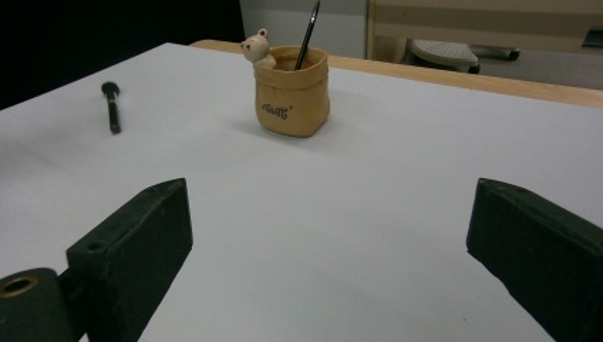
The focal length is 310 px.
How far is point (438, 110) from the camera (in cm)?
35.7
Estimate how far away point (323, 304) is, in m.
0.195
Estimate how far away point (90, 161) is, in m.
0.344
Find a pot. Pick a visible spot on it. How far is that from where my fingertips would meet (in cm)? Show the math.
Where the fingertips would meet: at (324, 194), depth ≈ 11.2 cm
Pot: at (292, 89), depth ≈ 30.0 cm
Ahead = object depth - fingertip depth = 30.0 - 11.2 = 18.8 cm
Right of the fingertips ≈ -1.7 cm
Down from the fingertips ≈ -8.9 cm
Total distance = √(ahead² + right² + down²) = √(18.8² + (-1.7)² + (-8.9)²) = 20.9 cm
